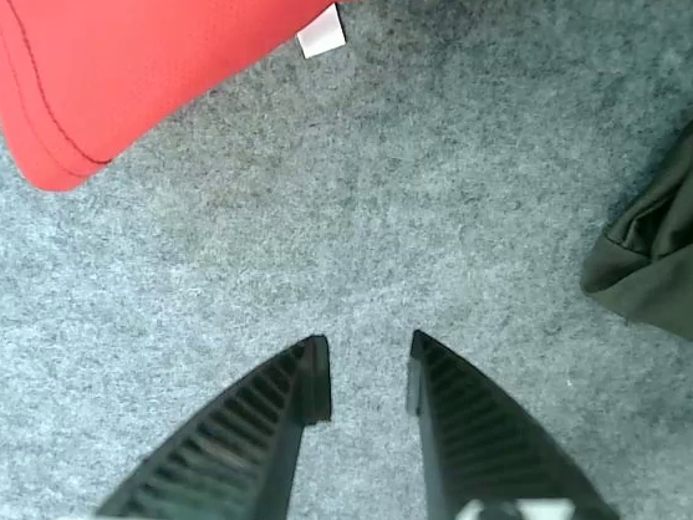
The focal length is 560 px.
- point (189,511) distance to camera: 0.081 meters
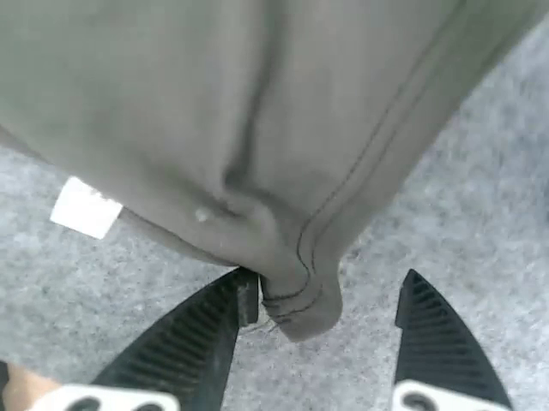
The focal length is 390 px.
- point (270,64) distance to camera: 0.120 meters
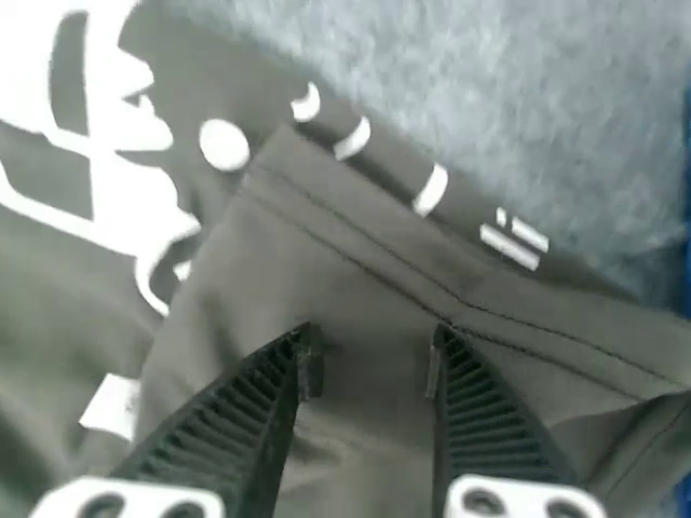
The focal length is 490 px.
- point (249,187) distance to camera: 0.125 meters
